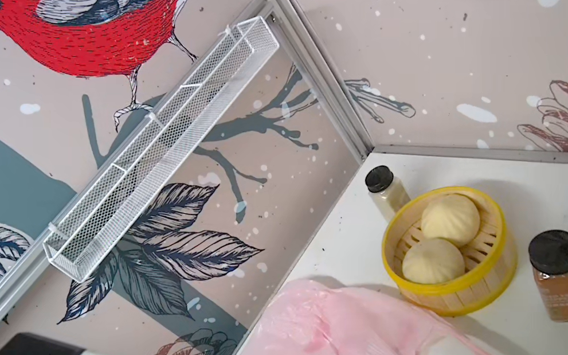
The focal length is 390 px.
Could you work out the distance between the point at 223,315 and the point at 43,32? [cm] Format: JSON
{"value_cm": 53.1}
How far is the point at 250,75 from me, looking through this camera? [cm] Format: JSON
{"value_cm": 61.6}
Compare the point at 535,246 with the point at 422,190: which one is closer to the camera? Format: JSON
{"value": "point at 535,246"}
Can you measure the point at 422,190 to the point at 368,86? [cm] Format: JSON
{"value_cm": 22.6}
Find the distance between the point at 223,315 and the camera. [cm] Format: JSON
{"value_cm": 75.0}
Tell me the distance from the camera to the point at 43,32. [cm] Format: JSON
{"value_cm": 55.1}
